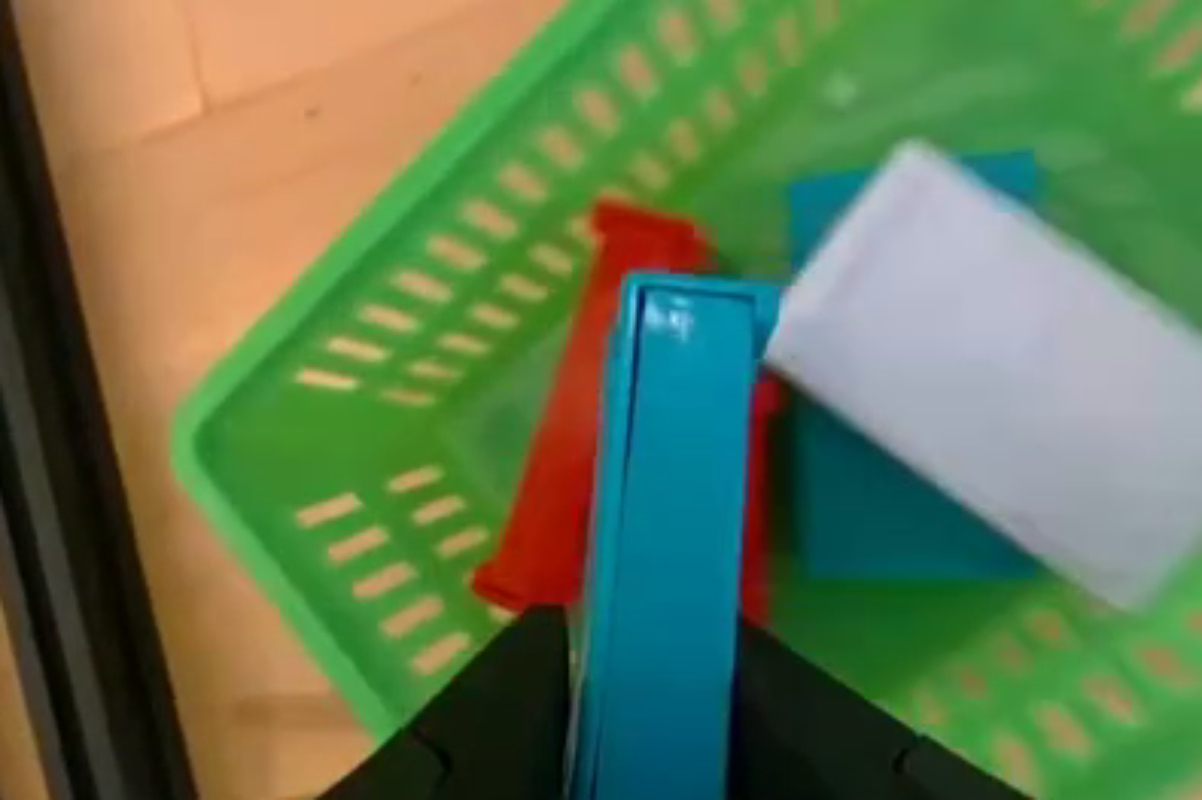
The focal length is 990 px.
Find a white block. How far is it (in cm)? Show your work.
Position in the image: (966, 336)
Endpoints: (952, 494), (1107, 268)
Size in the image = sqrt((1107 - 952)^2 + (494 - 268)^2) = 274 px
True size ≈ 3.5 cm
Depth = focal length * true size / size in the image = 990 * 3.5 / 274 = 12.6 cm
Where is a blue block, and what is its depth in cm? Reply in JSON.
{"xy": [877, 524], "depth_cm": 15.1}
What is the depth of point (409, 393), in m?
0.17
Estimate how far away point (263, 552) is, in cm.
14.0
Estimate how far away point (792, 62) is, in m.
0.16
